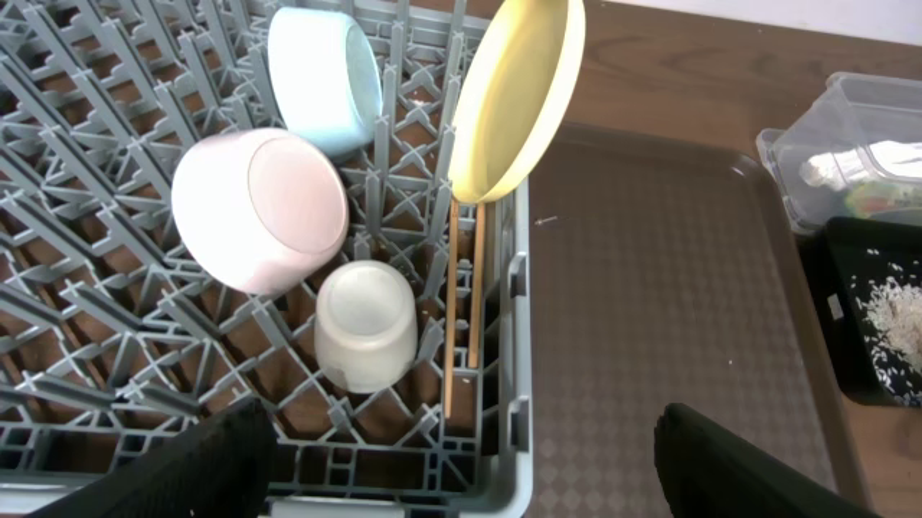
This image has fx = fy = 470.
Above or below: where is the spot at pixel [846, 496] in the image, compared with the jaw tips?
below
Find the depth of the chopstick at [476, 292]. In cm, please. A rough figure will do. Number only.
39
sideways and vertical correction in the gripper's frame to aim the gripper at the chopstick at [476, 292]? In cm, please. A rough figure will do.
1 right, 12 down
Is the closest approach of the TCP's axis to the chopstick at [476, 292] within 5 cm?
nope
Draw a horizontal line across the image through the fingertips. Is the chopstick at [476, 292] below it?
nope
